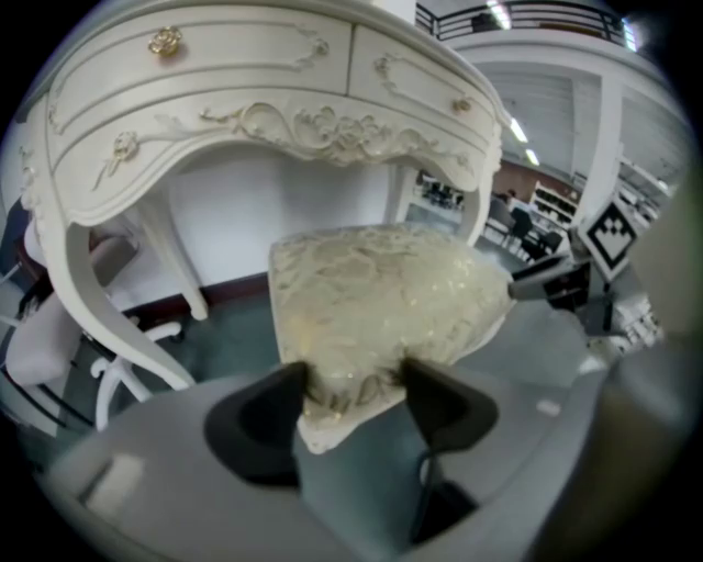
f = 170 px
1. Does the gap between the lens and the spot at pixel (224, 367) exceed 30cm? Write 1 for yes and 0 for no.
1
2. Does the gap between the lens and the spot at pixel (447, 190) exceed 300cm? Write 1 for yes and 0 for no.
1
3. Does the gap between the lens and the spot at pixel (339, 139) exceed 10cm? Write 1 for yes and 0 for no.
1
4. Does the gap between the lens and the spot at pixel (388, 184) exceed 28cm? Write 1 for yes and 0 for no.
1
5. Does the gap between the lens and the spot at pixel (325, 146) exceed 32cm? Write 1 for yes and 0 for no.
0
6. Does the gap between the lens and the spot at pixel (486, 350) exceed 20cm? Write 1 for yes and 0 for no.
1
